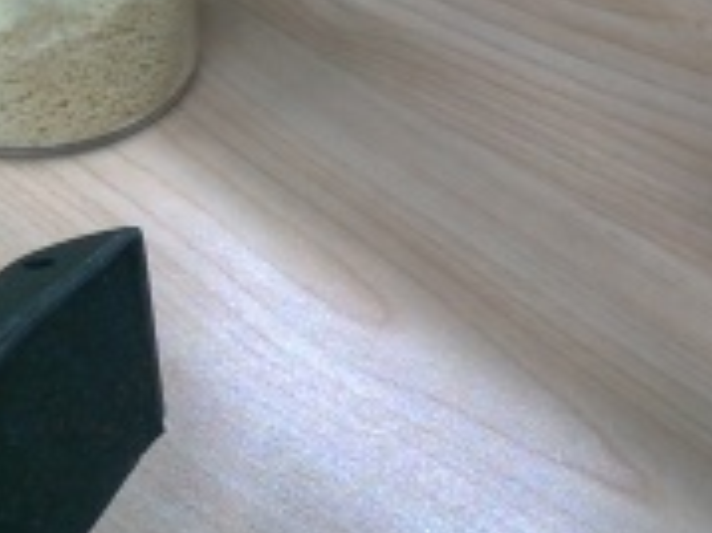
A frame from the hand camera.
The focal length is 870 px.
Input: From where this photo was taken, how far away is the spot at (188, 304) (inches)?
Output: 5.6 inches.
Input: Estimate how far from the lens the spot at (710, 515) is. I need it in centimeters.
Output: 12.6 centimeters.
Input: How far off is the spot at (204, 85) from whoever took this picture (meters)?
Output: 0.178 meters.
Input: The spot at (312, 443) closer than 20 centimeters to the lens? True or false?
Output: True.
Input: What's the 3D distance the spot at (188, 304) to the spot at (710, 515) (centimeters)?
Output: 8.7 centimeters.
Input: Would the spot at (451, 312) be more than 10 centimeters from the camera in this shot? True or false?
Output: True.
